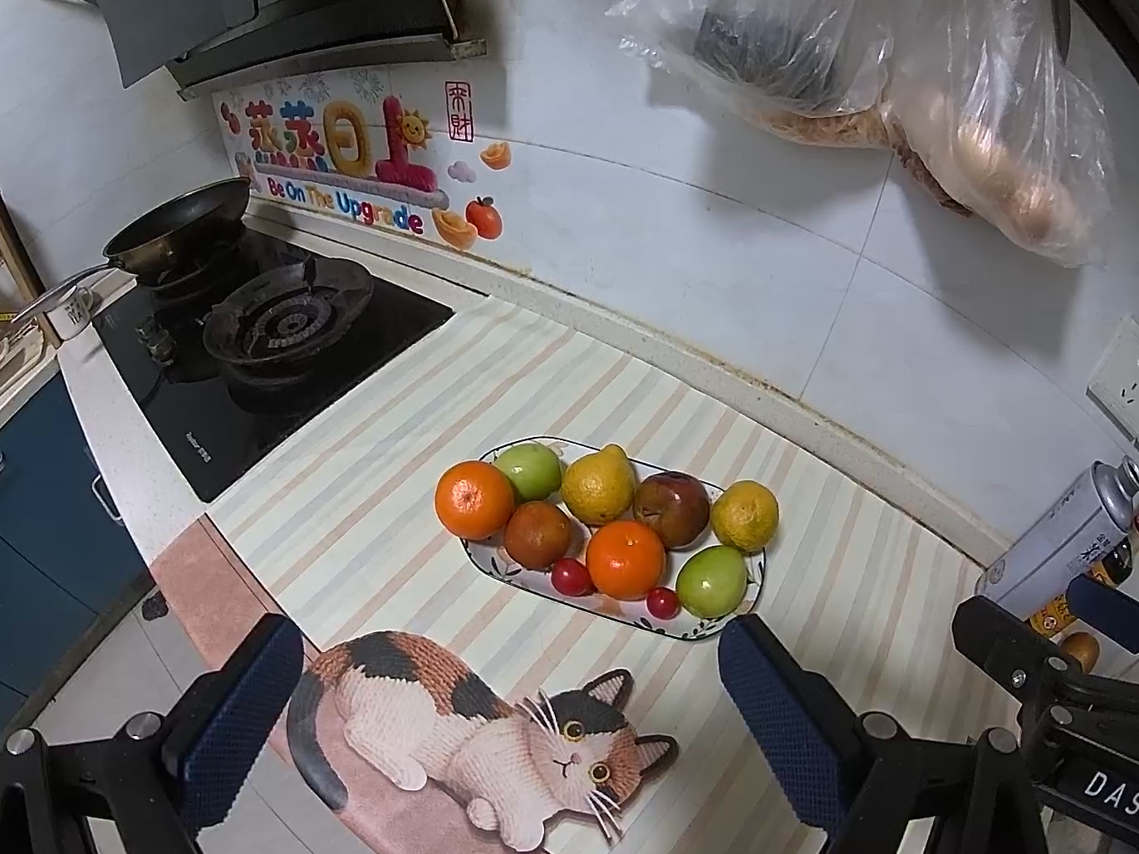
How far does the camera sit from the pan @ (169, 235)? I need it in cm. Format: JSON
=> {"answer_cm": 62.2}
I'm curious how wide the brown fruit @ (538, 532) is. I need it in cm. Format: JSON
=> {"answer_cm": 5.1}
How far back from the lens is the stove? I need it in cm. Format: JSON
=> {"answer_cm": 59.0}
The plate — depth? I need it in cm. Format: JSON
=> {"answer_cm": 42.1}
